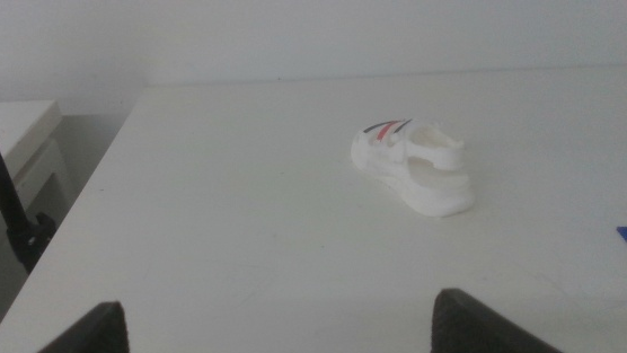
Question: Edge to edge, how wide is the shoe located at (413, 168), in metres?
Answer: 0.060 m

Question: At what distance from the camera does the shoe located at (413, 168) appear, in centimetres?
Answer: 41.0 cm

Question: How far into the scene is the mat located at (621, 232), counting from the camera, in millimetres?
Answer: 353 mm

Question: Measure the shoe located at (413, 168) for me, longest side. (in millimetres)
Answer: 104 mm

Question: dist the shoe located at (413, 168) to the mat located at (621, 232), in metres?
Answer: 0.148 m

